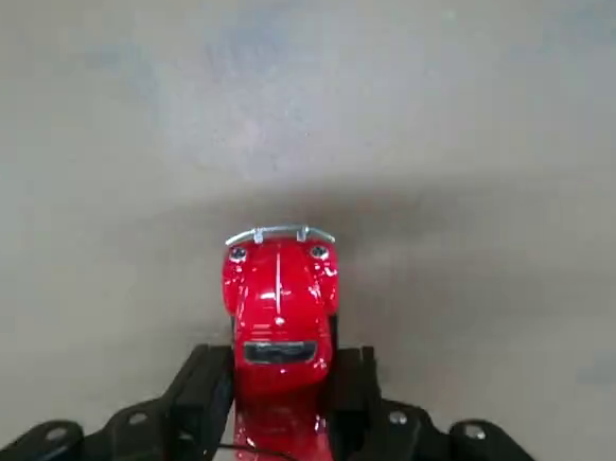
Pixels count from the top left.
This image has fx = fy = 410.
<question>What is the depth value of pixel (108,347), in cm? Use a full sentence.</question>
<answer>Pixel (108,347) sits 22.8 centimetres from the camera.</answer>
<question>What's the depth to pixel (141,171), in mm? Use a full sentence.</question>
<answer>From the viewpoint of this photo, pixel (141,171) is 211 millimetres away.</answer>
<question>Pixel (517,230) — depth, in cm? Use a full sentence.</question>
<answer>From where the picture was taken, pixel (517,230) is about 21.3 centimetres away.</answer>
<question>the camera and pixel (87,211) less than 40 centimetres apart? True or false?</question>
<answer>true</answer>
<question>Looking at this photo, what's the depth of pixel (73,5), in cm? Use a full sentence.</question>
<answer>The range from the camera to pixel (73,5) is 19.9 centimetres.</answer>
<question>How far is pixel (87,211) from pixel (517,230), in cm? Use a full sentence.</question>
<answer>The distance separating pixel (87,211) and pixel (517,230) is roughly 22.6 centimetres.</answer>
